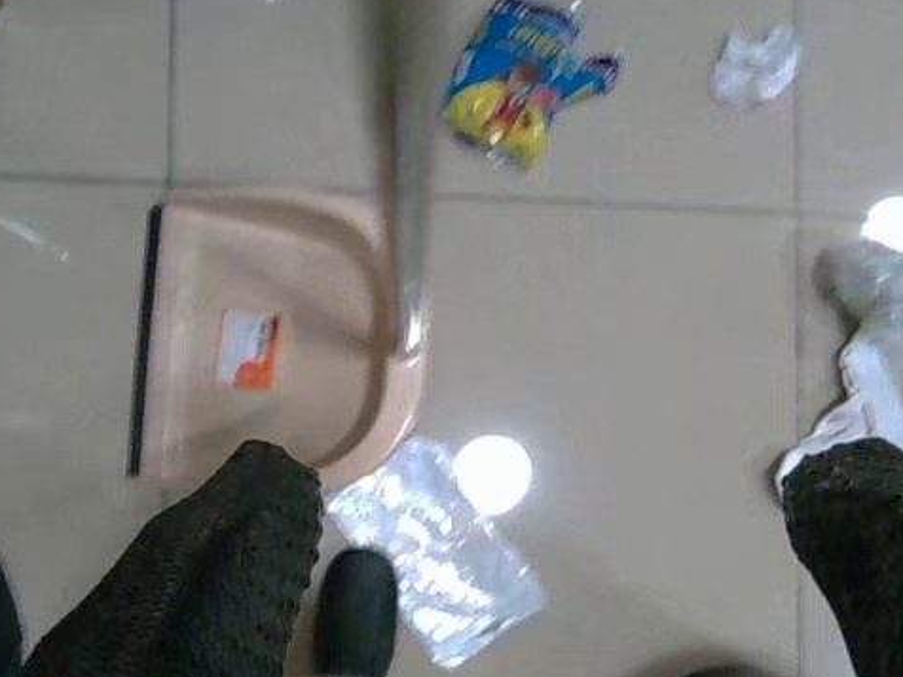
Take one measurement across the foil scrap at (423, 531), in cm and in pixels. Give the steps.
Physical span ≈ 17.7 cm
Edges: (380, 471), (498, 635)
Apparent span = √((498 − 380)² + (635 − 471)²) = 202 px
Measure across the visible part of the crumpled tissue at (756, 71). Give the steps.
Physical span ≈ 6.0 cm
Edges: (750, 36), (762, 103)
Apparent span = √((762 − 750)² + (103 − 36)²) = 68 px
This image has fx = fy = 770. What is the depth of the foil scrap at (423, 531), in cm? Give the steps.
Distance = focal length × physical span ÷ apparent span = 770 × 17.7 ÷ 202 = 67.5 cm
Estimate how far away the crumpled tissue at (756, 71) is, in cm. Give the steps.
Distance = focal length × physical span ÷ apparent span = 770 × 6.0 ÷ 68 = 67.9 cm
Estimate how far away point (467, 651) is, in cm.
66.2
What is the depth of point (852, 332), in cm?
70.0
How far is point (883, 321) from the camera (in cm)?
68.8
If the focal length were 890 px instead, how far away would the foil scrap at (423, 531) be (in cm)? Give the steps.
Distance = focal length × physical span ÷ apparent span = 890 × 17.7 ÷ 202 = 78.0 cm
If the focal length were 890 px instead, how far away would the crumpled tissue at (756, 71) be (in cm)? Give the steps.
Distance = focal length × physical span ÷ apparent span = 890 × 6.0 ÷ 68 = 78.5 cm
